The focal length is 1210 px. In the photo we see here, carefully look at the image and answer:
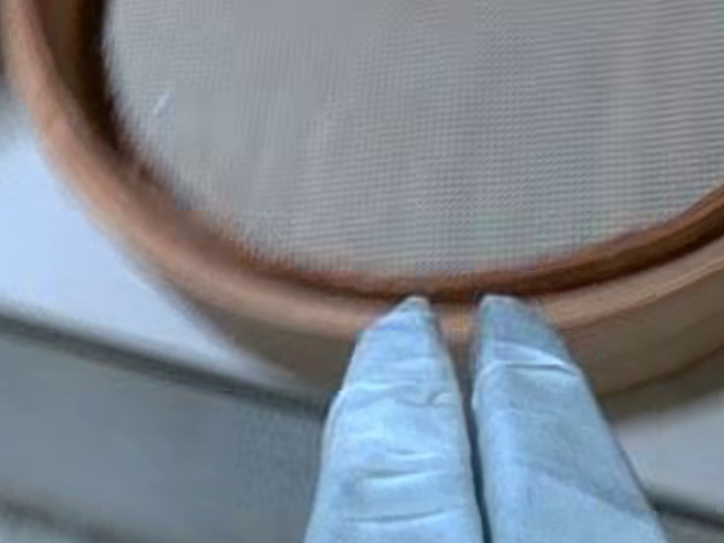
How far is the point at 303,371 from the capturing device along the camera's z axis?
1.229 feet

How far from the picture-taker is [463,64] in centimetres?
37.5

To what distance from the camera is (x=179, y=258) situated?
0.331 metres

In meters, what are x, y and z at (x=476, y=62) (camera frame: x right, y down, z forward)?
(0.035, -0.063, 0.374)

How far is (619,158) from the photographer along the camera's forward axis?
1.156 feet

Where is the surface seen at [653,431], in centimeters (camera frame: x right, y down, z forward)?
(8.6, 4.7, 35.4)

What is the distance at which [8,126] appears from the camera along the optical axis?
439mm

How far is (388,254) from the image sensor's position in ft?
1.169

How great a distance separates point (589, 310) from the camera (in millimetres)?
310

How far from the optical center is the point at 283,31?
39.4 centimetres

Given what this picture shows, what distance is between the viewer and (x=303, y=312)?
12.68 inches

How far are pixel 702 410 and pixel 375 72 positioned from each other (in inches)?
5.63

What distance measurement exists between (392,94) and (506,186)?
4.9cm

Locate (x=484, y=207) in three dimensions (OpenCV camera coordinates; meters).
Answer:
(0.036, -0.018, 0.356)
